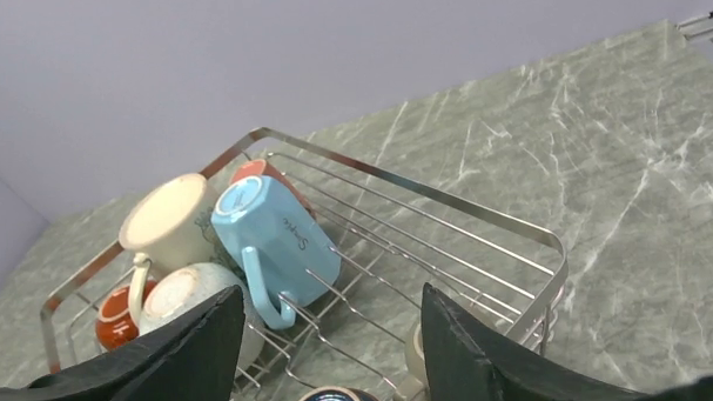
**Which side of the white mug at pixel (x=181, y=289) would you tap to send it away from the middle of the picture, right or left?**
Right.

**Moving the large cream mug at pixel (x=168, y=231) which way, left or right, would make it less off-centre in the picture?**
Right.

